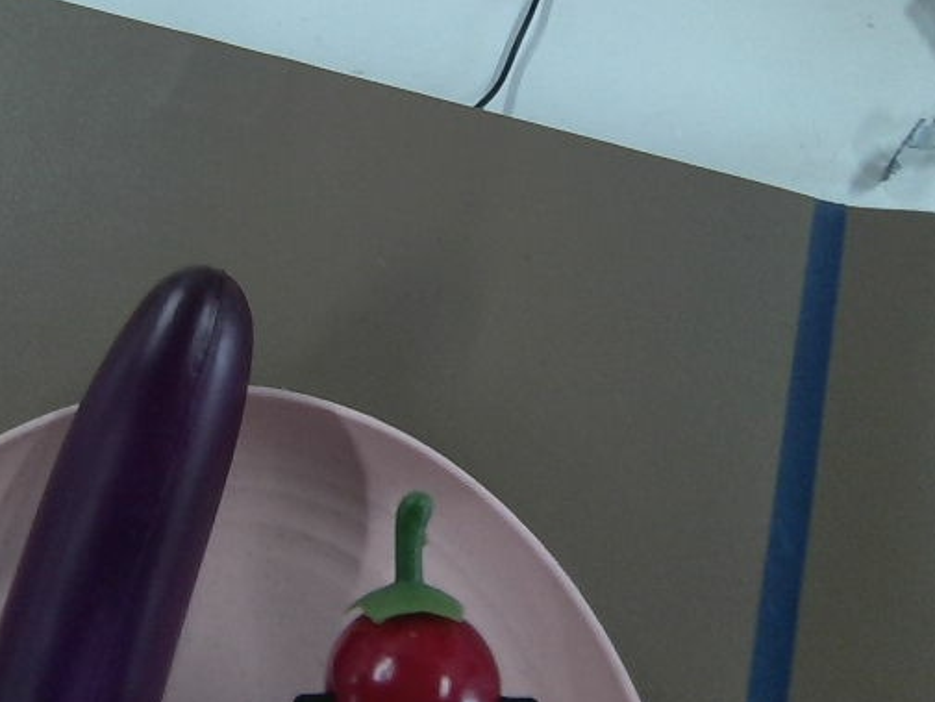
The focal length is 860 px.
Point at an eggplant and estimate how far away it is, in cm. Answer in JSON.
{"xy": [93, 614], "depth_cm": 19.0}
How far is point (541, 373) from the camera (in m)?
0.27
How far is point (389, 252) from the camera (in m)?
0.28
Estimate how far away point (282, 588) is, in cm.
23.6
